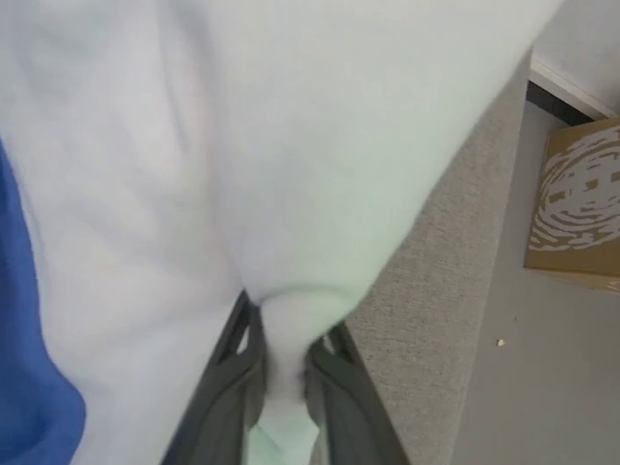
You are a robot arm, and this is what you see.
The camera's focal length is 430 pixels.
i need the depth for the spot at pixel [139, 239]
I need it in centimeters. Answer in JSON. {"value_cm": 11.4}
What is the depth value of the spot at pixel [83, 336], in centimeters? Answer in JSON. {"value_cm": 11.9}
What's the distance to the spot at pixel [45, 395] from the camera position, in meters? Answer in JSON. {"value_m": 0.121}
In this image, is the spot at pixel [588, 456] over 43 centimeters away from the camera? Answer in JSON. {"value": true}
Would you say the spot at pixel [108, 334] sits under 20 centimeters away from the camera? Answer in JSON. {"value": true}
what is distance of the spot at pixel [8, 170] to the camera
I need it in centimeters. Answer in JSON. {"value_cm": 11.4}
